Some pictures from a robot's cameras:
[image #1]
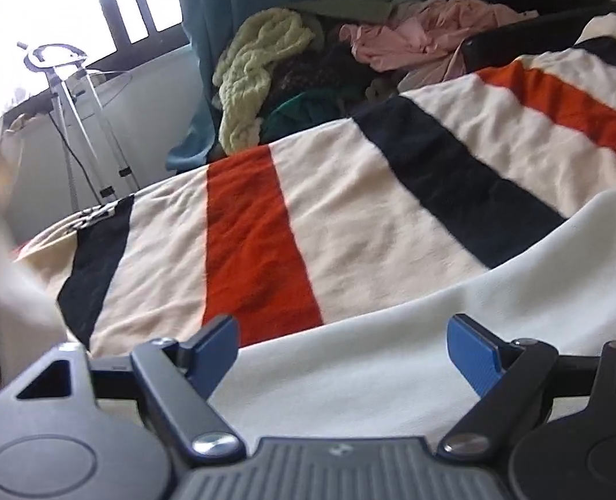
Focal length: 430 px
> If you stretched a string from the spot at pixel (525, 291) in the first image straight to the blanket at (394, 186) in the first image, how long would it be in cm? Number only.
21.6
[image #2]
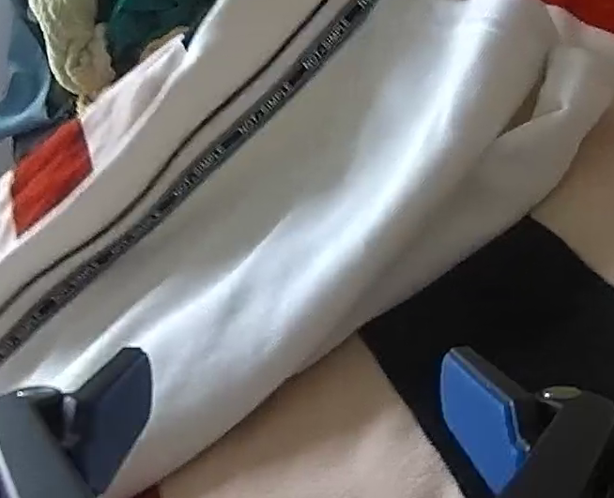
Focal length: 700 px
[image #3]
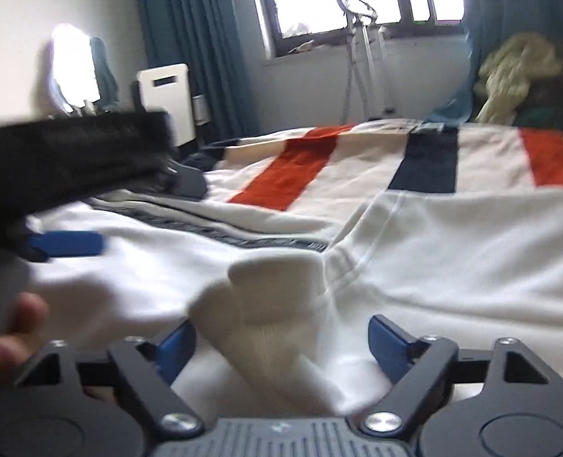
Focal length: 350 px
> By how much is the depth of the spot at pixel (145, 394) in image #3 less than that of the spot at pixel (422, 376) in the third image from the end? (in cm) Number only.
14.7
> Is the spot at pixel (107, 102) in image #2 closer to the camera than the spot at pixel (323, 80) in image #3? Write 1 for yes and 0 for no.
1
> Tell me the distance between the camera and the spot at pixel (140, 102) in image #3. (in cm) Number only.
123.6
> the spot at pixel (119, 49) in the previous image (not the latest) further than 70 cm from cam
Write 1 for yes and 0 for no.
1
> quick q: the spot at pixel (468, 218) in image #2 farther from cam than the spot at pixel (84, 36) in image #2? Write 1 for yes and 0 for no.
0
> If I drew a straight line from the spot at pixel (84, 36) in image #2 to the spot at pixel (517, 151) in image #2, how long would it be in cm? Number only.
110.9
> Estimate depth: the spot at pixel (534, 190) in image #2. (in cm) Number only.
28.2
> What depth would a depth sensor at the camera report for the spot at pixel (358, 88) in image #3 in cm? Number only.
161.4
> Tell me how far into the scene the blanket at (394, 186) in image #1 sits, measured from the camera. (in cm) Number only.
41.4
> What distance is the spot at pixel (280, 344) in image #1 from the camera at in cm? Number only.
24.6
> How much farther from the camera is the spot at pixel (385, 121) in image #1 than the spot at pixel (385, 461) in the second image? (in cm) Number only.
27.7
